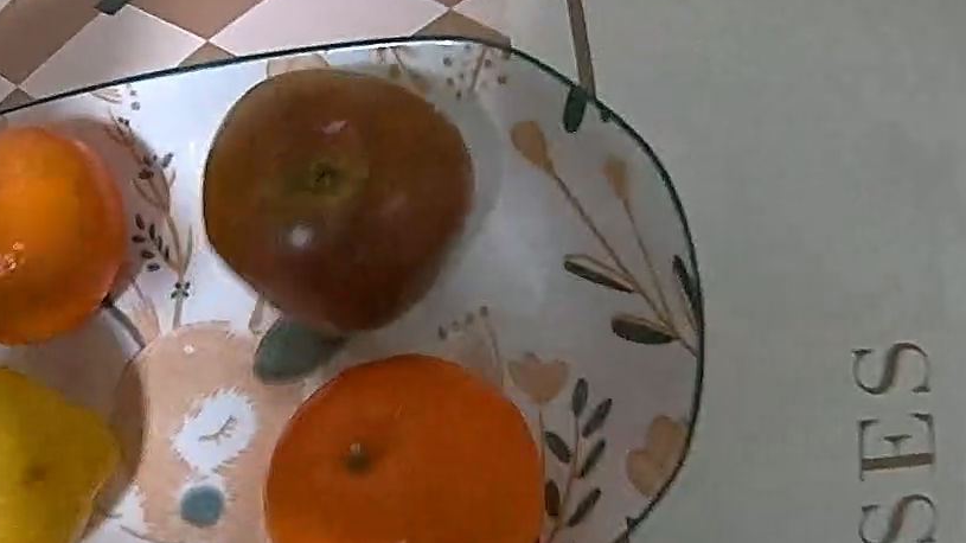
### If the brownish apple were pushed sideways toward the image's nearest edge, would it go left or right? Return JSON.
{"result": "left"}

### From which side should air be blown at the brownish apple to move it away from the photo's middle, left or right? Return JSON.
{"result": "right"}

